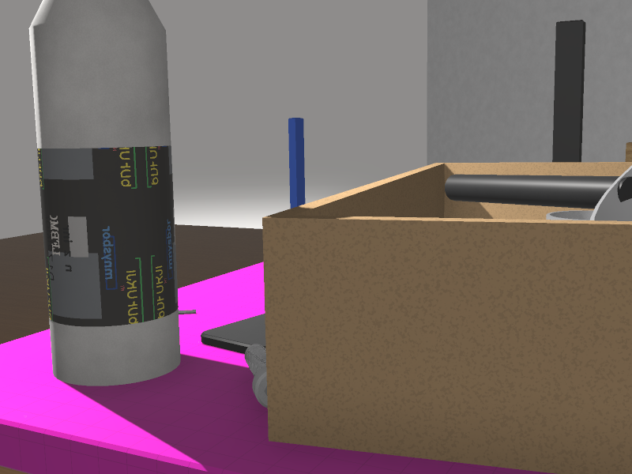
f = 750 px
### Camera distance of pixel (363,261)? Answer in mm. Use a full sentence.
From where the picture was taken, pixel (363,261) is about 372 mm away.

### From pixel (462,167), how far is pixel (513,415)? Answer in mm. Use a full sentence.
The actual distance between pixel (462,167) and pixel (513,415) is close to 601 mm.

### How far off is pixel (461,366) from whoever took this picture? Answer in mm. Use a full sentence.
Relative to the camera, pixel (461,366) sits at a depth of 364 mm.

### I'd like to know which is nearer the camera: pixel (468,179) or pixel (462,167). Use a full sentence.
Weighing pixel (468,179) against pixel (462,167) for camera distance, the nearer is pixel (468,179).

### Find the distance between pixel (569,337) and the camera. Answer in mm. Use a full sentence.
In camera coordinates, pixel (569,337) has a depth of 347 mm.

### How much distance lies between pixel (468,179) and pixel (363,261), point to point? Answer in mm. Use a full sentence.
Pixel (363,261) lies at a distance from pixel (468,179) of about 253 mm.

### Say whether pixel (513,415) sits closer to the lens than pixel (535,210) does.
yes

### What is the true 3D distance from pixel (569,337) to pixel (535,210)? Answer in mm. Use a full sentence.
Pixel (535,210) lies at a distance from pixel (569,337) of about 588 mm.

